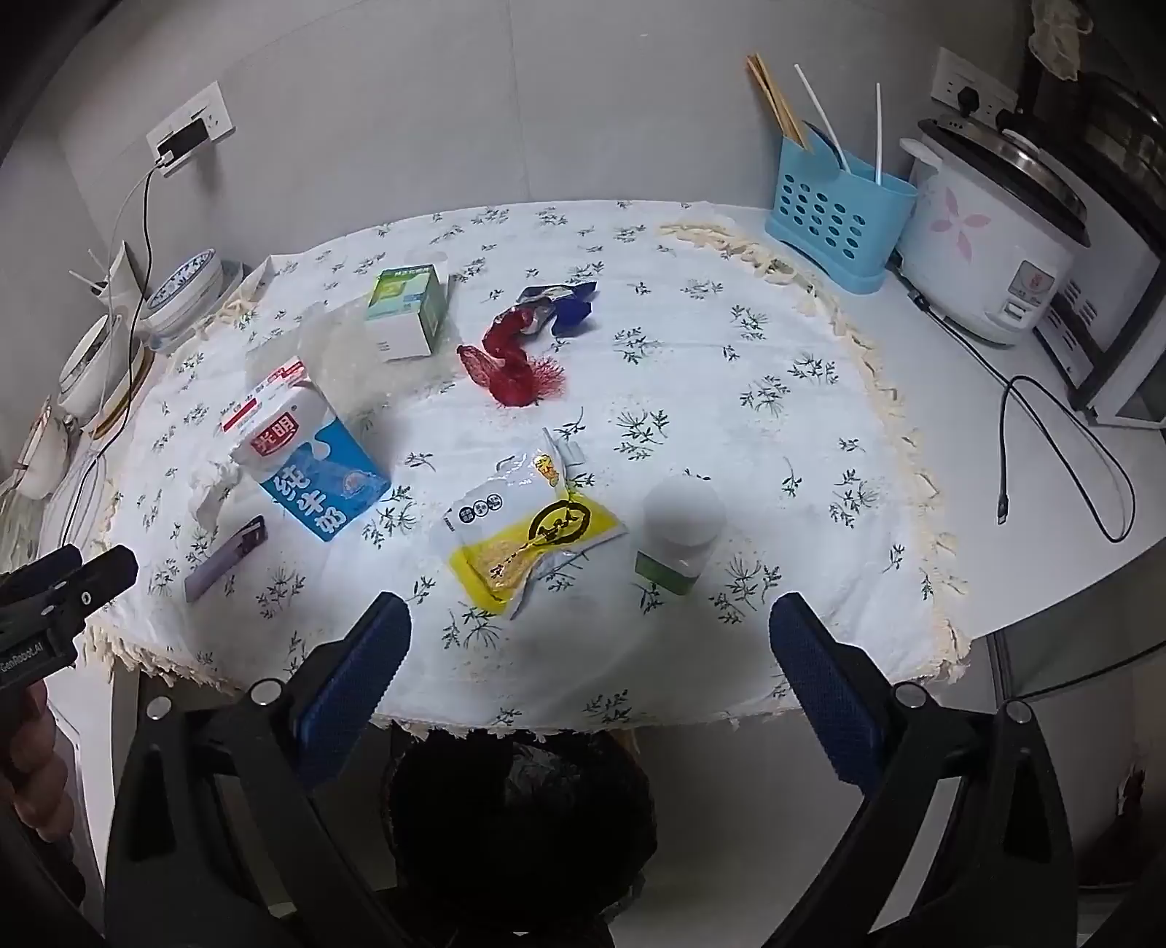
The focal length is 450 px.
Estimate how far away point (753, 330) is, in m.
0.364
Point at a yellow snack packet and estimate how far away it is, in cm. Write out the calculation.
Pixel: (524, 515)
Edges: (460, 581), (571, 491)
Size in pixels = √((571 - 460)² + (581 - 491)²) = 143 px
Physical size ≈ 8.5 cm
Distance from the camera = focal length · physical size / size in pixels = 450 · 8.5 / 143 = 26.7 cm
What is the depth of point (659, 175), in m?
0.465
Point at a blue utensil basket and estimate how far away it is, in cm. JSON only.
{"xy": [847, 222], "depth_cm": 35.4}
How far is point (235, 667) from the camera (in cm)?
22.4
